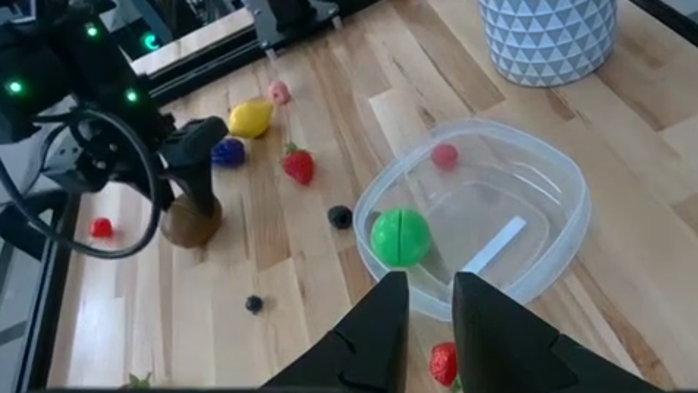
Q1. Tell me the distance from the camera to the spot at x=122, y=69.
A1. 40.3 cm

Q2. I'd like to know which is nearer the camera: the spot at x=90, y=376 or the spot at x=637, y=294.
A2. the spot at x=637, y=294

Q3. Work out how far the spot at x=93, y=335 is from the camera's viewpoint.
A3. 50.4 cm

Q4. distance camera the spot at x=226, y=299
A4. 46.6 cm

Q5. which one closer to camera, the spot at x=173, y=220 or the spot at x=562, y=285?
A5. the spot at x=562, y=285

Q6. Measure how far the spot at x=226, y=299 and the spot at x=637, y=294 are from each other.
A6. 35.7 cm

